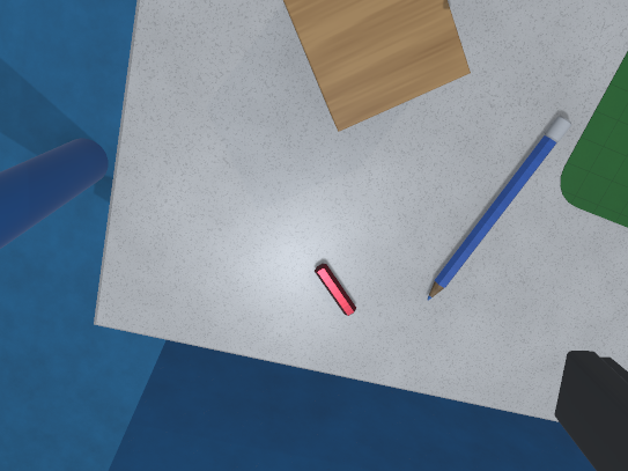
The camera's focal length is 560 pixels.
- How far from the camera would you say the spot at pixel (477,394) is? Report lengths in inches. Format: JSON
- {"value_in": 13.9}
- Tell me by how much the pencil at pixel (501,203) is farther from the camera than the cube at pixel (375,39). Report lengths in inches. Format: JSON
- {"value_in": 3.0}
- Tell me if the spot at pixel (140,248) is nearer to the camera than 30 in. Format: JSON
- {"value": true}
